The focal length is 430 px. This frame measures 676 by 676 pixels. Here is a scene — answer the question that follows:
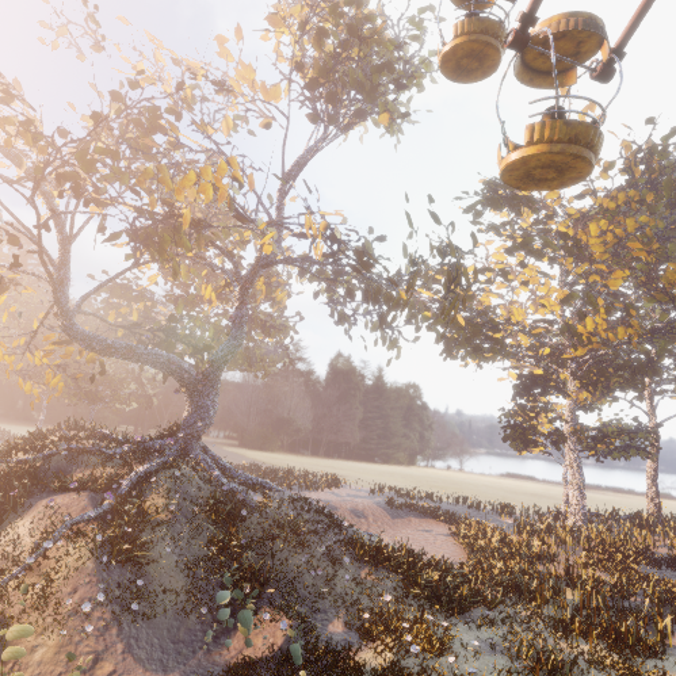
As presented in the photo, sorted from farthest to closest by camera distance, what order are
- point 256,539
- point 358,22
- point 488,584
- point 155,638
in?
point 358,22 > point 488,584 > point 256,539 > point 155,638

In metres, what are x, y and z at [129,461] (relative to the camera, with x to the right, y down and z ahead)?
(-10.42, 6.18, 20.62)

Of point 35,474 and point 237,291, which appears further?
point 237,291

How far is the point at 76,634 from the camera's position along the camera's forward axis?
1164cm

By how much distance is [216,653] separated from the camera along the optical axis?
43.0 ft

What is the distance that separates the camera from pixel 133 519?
15.8 m

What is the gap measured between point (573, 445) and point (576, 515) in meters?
5.08

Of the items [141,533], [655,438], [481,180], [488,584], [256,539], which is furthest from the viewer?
[481,180]

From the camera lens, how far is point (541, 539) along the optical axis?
2779cm

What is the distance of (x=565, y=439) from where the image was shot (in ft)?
111

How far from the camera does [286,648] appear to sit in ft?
42.8

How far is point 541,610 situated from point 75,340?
24.9 metres

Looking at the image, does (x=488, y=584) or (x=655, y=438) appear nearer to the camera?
(x=488, y=584)

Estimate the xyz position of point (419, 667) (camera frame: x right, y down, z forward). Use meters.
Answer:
(2.40, 9.92, 12.73)

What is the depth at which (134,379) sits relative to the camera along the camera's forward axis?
53593mm

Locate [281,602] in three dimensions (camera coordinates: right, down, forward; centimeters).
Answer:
(-209, 954, 1504)

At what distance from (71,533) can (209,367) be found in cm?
1084

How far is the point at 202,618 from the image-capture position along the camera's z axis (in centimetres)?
1377

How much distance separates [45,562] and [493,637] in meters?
15.2

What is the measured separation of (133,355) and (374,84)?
1930 centimetres

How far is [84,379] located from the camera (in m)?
47.8

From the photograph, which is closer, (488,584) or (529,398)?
(488,584)

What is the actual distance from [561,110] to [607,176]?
27232 millimetres
